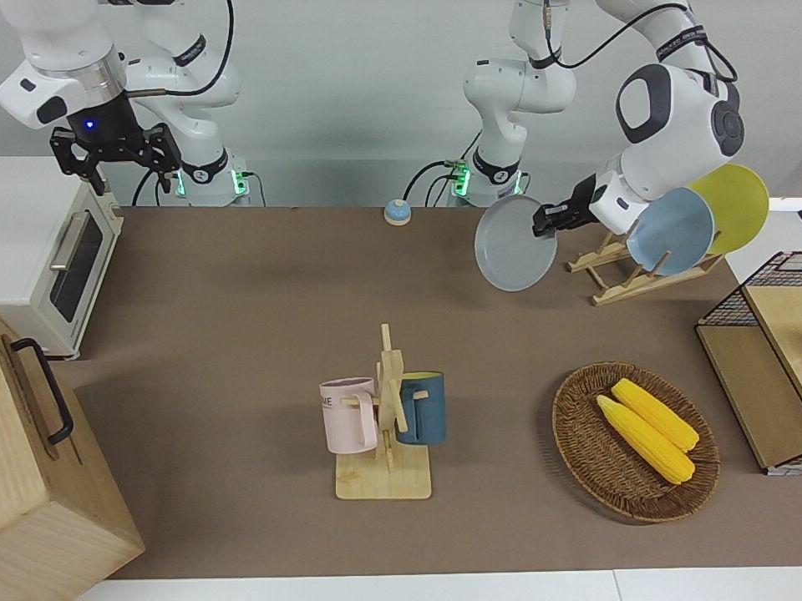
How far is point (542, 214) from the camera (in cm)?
87.4
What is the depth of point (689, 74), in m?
0.71
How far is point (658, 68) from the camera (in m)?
0.70
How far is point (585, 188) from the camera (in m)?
0.82
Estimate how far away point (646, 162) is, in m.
0.72
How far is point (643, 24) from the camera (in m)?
0.81
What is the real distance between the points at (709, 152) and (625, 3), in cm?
29.9
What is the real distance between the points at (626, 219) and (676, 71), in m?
0.20
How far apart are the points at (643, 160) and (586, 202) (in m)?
0.11
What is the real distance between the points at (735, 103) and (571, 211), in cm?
25.8
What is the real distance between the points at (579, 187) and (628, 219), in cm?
10.7
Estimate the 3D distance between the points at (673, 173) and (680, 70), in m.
0.14
